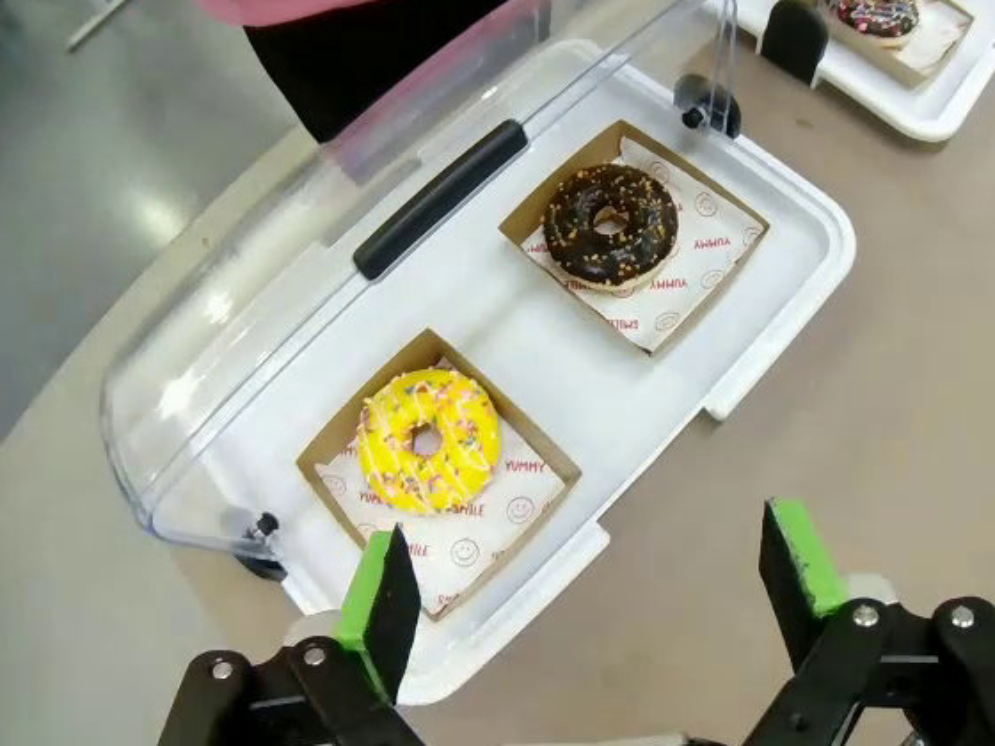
| the yellow donut grasp width | 90 mm |
| shallower of the display case at pixel (381, 247) and the yellow donut | the display case |
